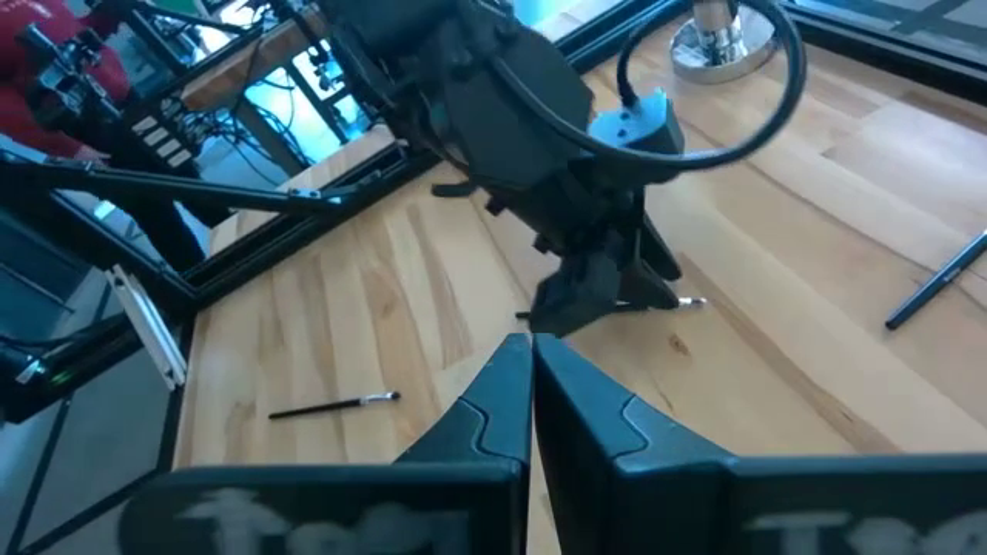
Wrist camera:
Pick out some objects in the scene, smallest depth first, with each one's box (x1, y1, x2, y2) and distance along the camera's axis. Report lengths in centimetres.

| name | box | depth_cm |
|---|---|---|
| black pen | [885, 230, 987, 330] | 29.5 |
| silver metal lamp base | [671, 5, 777, 85] | 47.6 |

